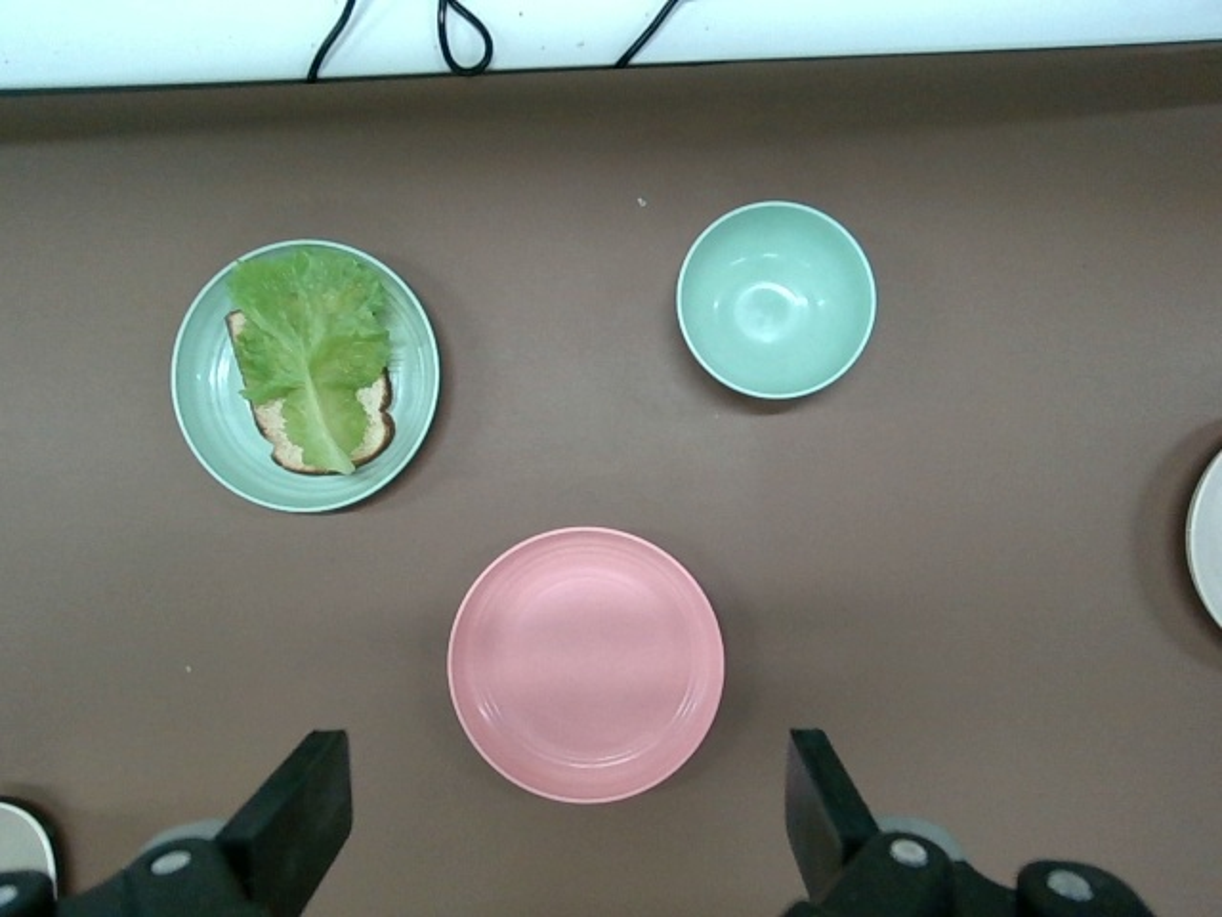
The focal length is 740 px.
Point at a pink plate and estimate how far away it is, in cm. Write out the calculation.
Location: (587, 661)
Opposite edges: (449, 664), (722, 664)
Apparent size = 722 - 449 = 273 px
Actual size ≈ 19.7 cm
Depth = focal length · actual size / apparent size = 740 · 19.7 / 273 = 53.4 cm
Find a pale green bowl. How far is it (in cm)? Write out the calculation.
Location: (778, 298)
Opposite edges: (688, 256), (864, 344)
Apparent size = √((864 - 688)² + (344 - 256)²) = 197 px
Actual size ≈ 13.7 cm
Depth = focal length · actual size / apparent size = 740 · 13.7 / 197 = 51.5 cm
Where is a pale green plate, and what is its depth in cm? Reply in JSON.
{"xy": [201, 409], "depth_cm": 54.6}
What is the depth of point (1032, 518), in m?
0.544
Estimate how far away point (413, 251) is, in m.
0.563
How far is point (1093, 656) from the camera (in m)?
0.541
